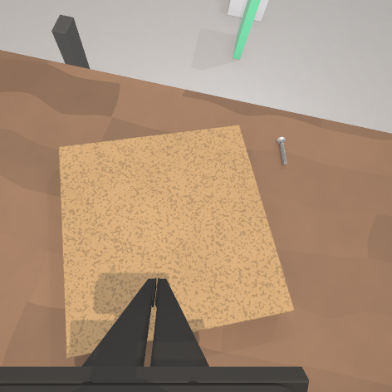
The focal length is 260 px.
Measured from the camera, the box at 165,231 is 25.8 centimetres away.
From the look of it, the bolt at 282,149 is 33.6 centimetres from the camera.
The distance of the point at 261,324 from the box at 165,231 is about 13.7 centimetres.
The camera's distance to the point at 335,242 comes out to 31.1 centimetres.
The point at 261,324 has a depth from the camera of 27.0 centimetres.
